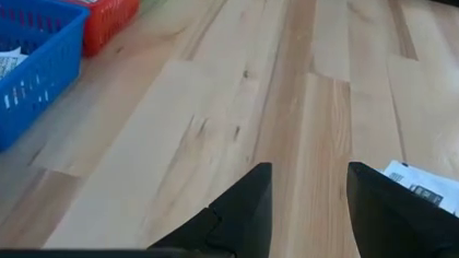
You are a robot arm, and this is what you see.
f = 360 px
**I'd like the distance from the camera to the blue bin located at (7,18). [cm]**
26.7 cm.

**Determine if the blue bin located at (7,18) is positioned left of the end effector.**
Yep.

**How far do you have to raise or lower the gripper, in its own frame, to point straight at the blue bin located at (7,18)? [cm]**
3.7 cm up.

